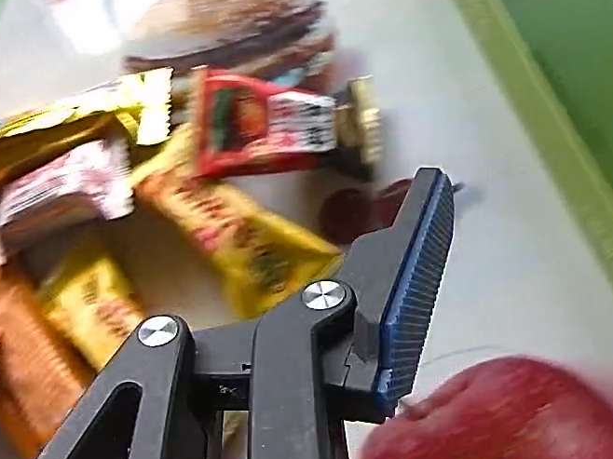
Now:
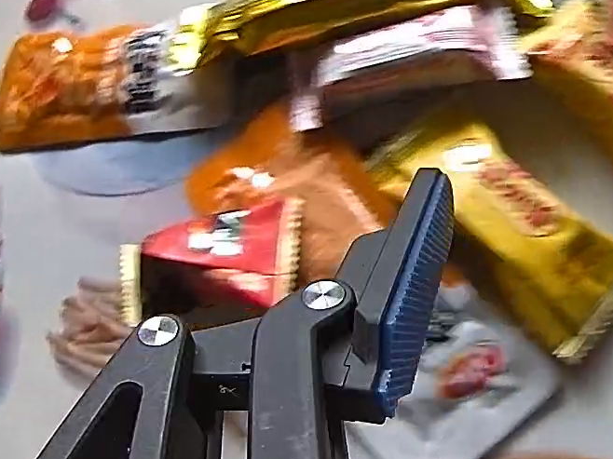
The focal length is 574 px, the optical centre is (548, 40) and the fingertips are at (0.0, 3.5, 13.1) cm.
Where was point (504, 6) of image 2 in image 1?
[121, 138]
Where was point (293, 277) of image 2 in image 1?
out of view
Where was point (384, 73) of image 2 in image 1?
[31, 216]
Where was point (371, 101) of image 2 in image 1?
[35, 238]
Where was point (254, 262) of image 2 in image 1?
out of view
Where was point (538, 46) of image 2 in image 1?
[142, 179]
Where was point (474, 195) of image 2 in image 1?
[92, 330]
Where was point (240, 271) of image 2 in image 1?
out of view
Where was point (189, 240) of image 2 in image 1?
out of view
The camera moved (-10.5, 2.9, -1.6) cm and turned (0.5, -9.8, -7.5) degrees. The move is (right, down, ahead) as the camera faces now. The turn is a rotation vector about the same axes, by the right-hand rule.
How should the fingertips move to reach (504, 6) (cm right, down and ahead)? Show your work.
Match in image 1: (121, 138)
Lens distortion: too large to triangulate
Depth ≈ 19.0 cm
Right of the camera = (x - centre x) * depth / focal length = (504 - 548) * 19.0 / 574 = -1.5 cm
Down from the camera = (y - centre y) * depth / focal length = (6 - 40) * 19.0 / 574 = -1.1 cm
Offset = (right, down, depth) - fingertips = (-1.5, -1.1, 19.0) - (0.0, 3.5, 13.1) = (-1.5, -4.6, 5.9) cm
Would the fingertips close on that exact spot? no
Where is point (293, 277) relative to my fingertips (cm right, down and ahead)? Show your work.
Match in image 1: out of view, so can't triangulate
Depth ≈ 13.0 cm
Right of the camera ≈ -6.6 cm
Down from the camera ≈ 6.2 cm
Offset = (right, down, depth) - fingertips = (-6.6, 6.2, 13.0) - (0.0, 3.5, 13.1) = (-6.6, 2.7, -0.1) cm
Would the fingertips close on that exact spot? no
